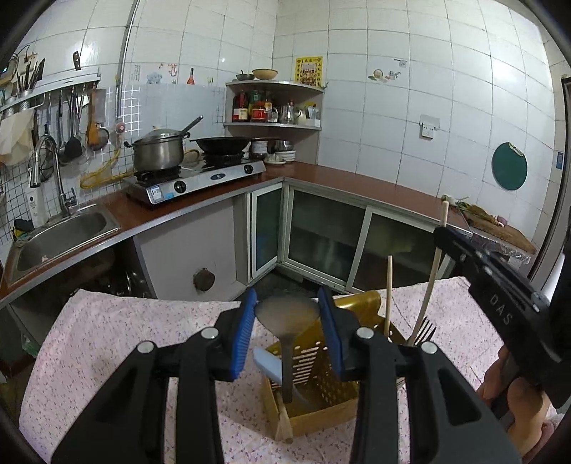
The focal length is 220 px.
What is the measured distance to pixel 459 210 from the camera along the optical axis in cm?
107.7

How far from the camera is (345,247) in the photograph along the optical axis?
1.274 meters

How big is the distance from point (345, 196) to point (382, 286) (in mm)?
583

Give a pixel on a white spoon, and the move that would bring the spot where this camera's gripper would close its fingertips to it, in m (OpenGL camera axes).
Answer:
[267,364], offset (-0.015, -0.076, -0.034)

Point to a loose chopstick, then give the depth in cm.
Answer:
(388, 293), 21.9 cm

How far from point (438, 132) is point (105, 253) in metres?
1.949

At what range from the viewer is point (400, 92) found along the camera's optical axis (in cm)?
115.3

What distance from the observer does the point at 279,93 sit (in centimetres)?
149.9

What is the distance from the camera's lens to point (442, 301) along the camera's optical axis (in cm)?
40.7

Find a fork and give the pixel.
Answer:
(424, 330)

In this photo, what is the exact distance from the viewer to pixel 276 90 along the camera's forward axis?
4.736ft

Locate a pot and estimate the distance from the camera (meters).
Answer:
(160, 154), 0.764 meters

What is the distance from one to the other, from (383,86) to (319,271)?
1412 millimetres

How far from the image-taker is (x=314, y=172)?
145.9cm

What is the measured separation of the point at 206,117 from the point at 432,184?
1.659 meters

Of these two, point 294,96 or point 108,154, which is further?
point 294,96

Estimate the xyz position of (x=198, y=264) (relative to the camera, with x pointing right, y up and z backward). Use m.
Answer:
(-0.434, -0.148, -1.021)

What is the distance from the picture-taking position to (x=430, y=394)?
40mm

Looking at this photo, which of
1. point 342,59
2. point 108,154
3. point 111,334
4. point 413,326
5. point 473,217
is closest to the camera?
point 111,334

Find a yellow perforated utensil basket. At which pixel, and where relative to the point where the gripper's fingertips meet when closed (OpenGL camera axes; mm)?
(321, 364), offset (42, -118, -94)

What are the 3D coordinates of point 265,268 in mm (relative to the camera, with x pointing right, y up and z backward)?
(-139, -230, -1462)

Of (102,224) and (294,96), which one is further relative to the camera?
(294,96)

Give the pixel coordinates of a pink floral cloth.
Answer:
[107, 343]
